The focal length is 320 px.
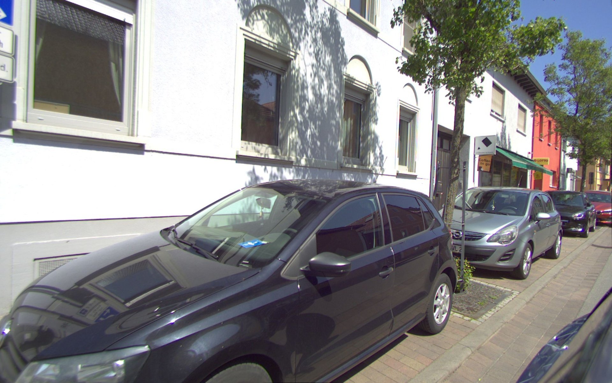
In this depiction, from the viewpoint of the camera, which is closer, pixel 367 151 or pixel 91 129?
pixel 91 129

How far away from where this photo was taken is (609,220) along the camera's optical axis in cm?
1407

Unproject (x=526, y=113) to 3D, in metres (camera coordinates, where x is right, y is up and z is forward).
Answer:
(12.97, 4.12, 18.27)

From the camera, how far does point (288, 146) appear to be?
18.7 ft

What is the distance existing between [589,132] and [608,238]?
5.49 m

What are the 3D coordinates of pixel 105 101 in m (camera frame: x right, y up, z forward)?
(-2.39, 1.01, 3.84)

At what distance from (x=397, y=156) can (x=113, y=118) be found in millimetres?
6566

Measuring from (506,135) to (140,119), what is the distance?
16.4 m

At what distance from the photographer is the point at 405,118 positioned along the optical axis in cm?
907

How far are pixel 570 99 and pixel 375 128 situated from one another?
1060 centimetres

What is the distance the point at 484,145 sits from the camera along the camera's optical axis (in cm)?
1219

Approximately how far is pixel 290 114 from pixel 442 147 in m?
7.63

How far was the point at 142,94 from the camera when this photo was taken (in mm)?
3915

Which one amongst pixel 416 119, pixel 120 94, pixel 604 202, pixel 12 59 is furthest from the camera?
pixel 604 202

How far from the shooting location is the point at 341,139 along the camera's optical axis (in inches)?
263

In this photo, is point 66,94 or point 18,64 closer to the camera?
point 18,64

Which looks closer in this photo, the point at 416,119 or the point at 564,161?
the point at 416,119

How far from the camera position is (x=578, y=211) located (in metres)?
10.3

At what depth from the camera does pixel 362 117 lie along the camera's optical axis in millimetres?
7552

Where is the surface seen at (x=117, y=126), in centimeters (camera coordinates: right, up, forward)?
(-229, 73, 393)

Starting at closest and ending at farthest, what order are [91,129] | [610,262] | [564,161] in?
[91,129]
[610,262]
[564,161]

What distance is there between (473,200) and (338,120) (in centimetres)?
361

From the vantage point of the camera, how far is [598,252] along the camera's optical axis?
7961 mm
